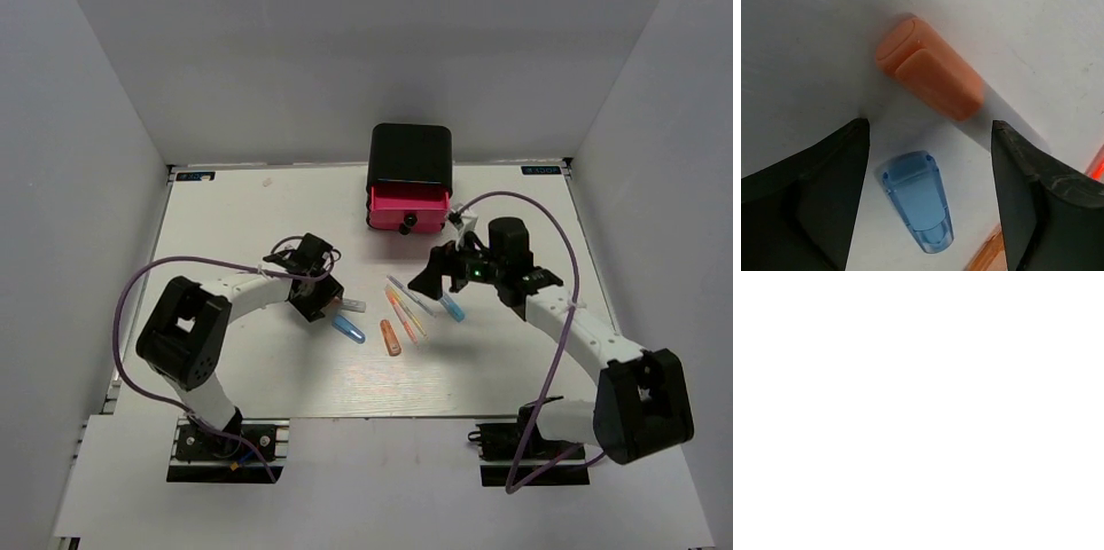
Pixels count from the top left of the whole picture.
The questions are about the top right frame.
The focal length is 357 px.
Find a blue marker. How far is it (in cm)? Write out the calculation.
Position in the image: (919, 202)
Opposite edges: (898, 213), (944, 192)
Apparent size = √((944 − 898)² + (213 − 192)²) = 51 px
Actual size ≈ 2.5 cm
Distance from the camera = focal length × actual size / apparent size = 357 × 2.5 / 51 = 17.5 cm
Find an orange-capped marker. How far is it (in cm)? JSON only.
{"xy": [931, 70], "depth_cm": 12.3}
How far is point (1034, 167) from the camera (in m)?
0.09
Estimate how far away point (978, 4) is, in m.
0.13
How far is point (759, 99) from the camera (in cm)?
12.7
